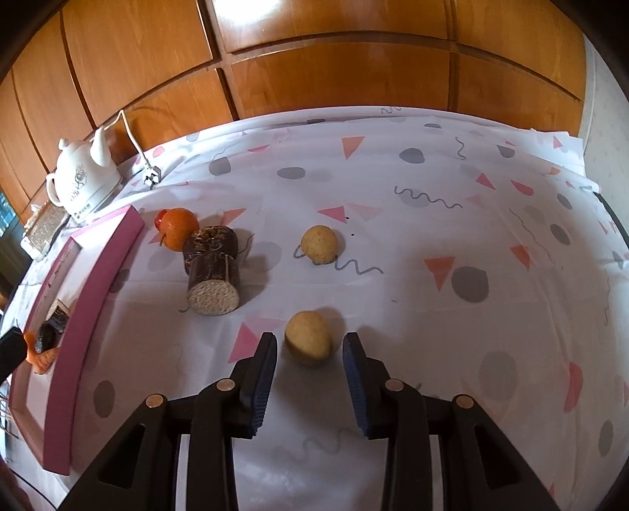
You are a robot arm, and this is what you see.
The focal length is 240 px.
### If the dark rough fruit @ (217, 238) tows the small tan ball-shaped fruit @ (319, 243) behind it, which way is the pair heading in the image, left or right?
left

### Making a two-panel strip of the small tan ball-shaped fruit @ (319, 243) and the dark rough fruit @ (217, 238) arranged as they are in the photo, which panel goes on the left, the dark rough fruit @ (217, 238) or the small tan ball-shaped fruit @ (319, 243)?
the dark rough fruit

